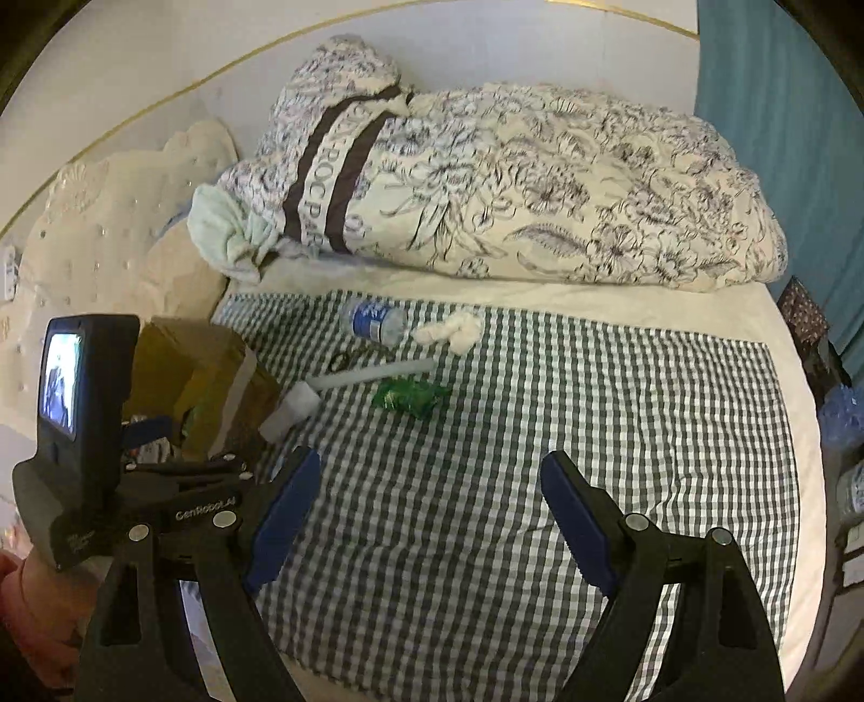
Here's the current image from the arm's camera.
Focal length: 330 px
Would a ruler show the green packet at (409, 396) as wider than 0.09 metres? (Y/N)
Answer: N.
What's the biggest dimension of the green packet at (409, 396)?
Answer: 0.080 metres.
So how far away from us is the green packet at (409, 396) in this picture?
Answer: 0.418 metres.
